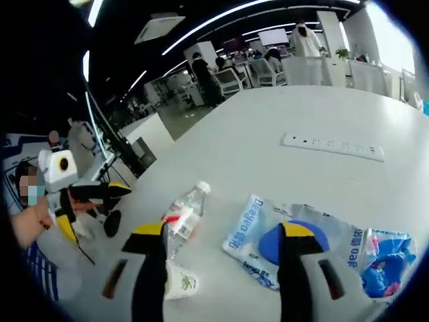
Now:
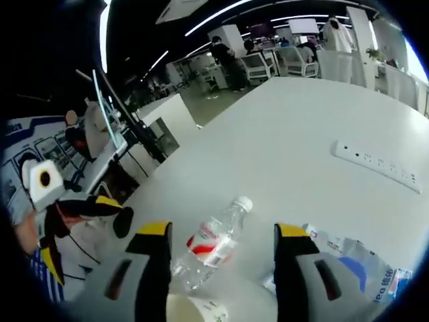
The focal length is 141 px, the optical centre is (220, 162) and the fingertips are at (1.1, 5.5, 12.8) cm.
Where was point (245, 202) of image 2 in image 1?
[204, 185]
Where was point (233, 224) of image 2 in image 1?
[195, 201]
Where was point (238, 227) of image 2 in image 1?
[199, 204]
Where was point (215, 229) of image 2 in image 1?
[181, 204]
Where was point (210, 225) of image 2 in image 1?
[177, 203]
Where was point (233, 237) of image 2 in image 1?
[196, 211]
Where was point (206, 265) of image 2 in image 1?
[176, 233]
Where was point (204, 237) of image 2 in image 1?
[172, 210]
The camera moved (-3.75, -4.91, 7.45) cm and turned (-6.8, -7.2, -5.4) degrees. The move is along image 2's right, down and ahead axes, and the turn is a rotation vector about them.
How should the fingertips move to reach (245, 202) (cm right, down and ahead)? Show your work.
Same point in image 1: (204, 185)
Lens distortion: small
Corrected for the turn = (204, 185) rotated by (6.8, 7.2, 5.4) degrees = (221, 167)
Shift in y = 167 - 202 = -35 px
Pixels from centre = 167 - 162 = 5 px
Depth = (focal length * move down - pixels from centre * move ahead) / shift = (141 * (-4.91) - 5 * 7.45) / (-35) = (-692.31 - 37.25) / (-35) = -729.56 / (-35) = 20.8 cm
Right of the camera: about 3.8 cm
Down from the camera: about 6.1 cm
From the fingertips = (right, down, depth) - fingertips = (3.8, 6.1, 20.8) - (1.1, 5.5, 12.8) = (2.7, 0.6, 8.0) cm
Between the fingers? no
